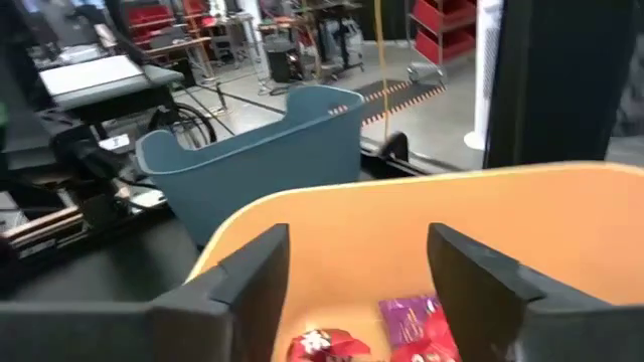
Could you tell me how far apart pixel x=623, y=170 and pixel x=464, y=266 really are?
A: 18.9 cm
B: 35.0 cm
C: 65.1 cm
A
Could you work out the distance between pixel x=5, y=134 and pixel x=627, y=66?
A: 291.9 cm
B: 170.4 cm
B
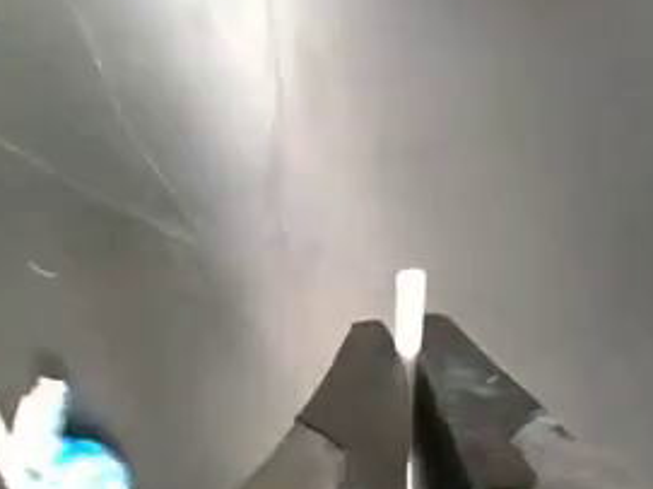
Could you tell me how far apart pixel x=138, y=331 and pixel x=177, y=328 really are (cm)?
1.0 cm.
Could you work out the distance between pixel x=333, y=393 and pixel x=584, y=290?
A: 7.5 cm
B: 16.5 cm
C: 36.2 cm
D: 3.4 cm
B
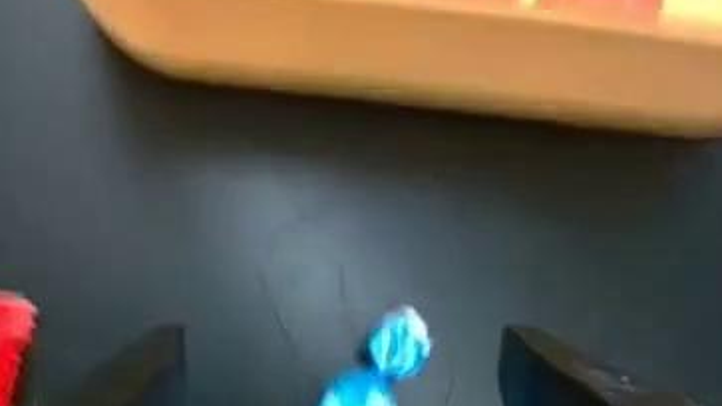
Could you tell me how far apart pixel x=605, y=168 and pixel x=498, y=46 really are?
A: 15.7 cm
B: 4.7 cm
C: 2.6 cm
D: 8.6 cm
D
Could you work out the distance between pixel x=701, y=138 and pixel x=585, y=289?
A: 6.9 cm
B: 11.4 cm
A
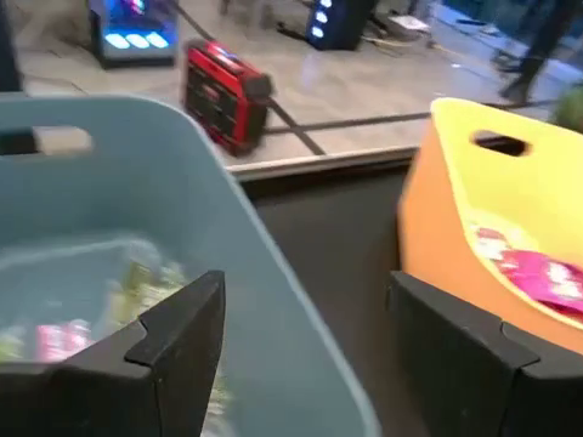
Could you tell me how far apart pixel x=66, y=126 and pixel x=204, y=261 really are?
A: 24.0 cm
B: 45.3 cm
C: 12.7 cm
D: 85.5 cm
C
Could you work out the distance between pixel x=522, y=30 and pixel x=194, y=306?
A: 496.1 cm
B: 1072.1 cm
A
